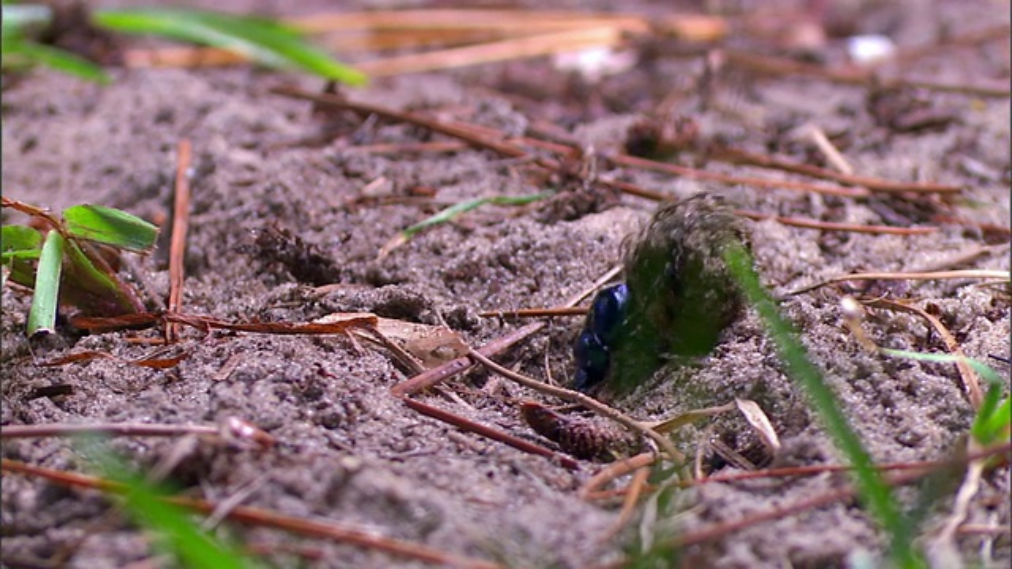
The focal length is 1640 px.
Kindly provide the distance between the dark green ball seen at [677, 288] and the brown twig seen at [495, 51]. [cm] No need to be exact.
Answer: Close to 13 centimetres.
Kindly provide the distance between the green sprout seen at [459, 212] and the blade of grass seen at [231, 37]. [cm] No need to be exact.
Answer: Close to 7 centimetres.
Kindly provide the distance between the dung beetle seen at [600, 335] and the dry stick seen at [614, 158]. [cm] No need to be exact.
Answer: Close to 5 centimetres.
What depth does the camera see the green sprout seen at [459, 212] at? [cm] No need to be exact.
Answer: 21 centimetres, roughly.
